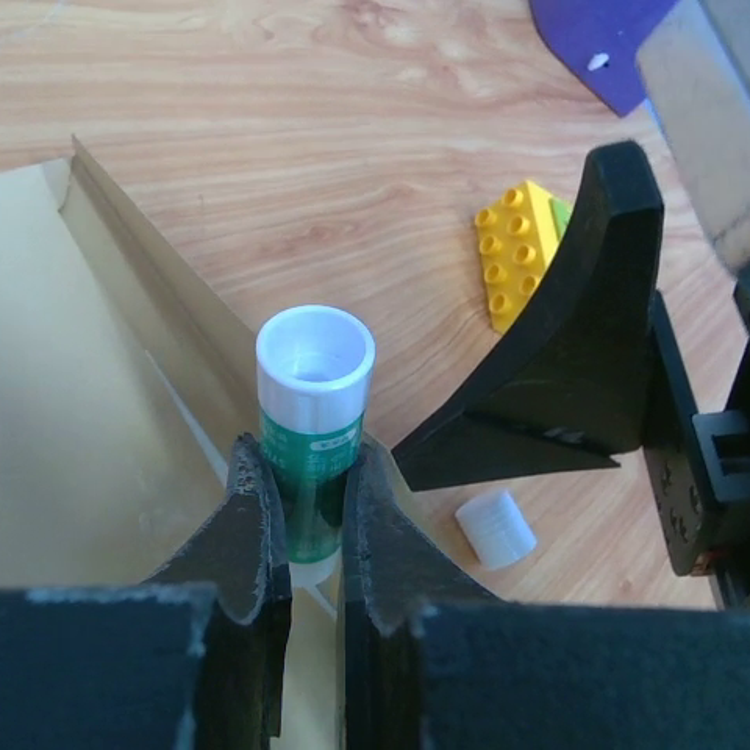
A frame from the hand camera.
> will need to grip the small white cap at column 496, row 530, how wide is it
0.8 inches
> Give the depth of the small white cap at column 496, row 530 relative to the camera.
A. 8.7 inches
B. 14.9 inches
A
> What distance separates the green glue stick from the camera?
A. 2.3 inches
B. 1.1 inches
C. 4.5 inches
D. 0.6 inches
C
